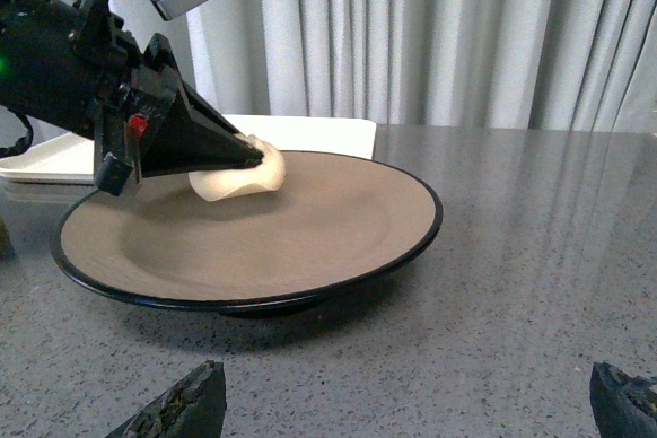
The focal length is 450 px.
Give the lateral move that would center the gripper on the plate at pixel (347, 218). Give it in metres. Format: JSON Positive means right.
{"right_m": -0.02}
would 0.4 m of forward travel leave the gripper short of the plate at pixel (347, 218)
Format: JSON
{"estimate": false}
